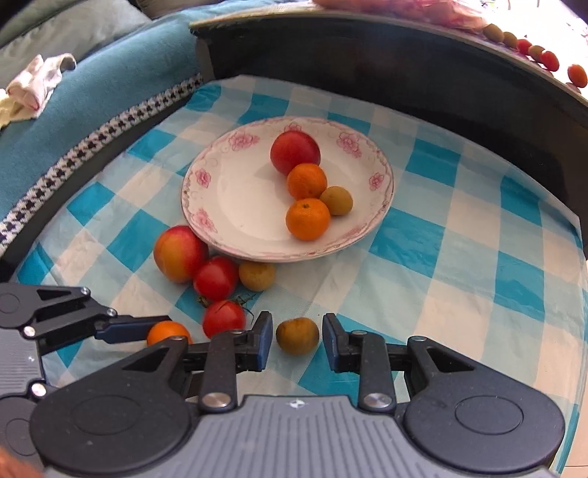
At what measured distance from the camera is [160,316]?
0.179 meters

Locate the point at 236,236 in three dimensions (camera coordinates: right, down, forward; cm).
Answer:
(-4.9, -1.5, 21.9)

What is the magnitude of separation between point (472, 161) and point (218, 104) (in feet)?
1.142

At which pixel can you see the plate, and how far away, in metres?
(228,235), 0.217 metres

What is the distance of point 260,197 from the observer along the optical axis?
9.79 inches

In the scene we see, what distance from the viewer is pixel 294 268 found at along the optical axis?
0.700 feet

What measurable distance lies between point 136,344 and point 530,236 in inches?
14.75

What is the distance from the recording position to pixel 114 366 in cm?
6.1

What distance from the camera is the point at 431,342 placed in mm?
87

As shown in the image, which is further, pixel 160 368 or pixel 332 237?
pixel 332 237

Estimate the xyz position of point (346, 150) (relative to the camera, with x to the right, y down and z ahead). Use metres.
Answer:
(0.052, -0.107, 0.262)

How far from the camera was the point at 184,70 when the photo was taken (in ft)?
1.129

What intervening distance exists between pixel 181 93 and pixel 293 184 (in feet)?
1.007

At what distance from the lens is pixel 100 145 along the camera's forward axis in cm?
26.5

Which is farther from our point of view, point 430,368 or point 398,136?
point 398,136

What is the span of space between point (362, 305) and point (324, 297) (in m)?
0.028

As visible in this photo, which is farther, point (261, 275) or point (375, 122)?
point (375, 122)

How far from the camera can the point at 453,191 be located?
0.797ft
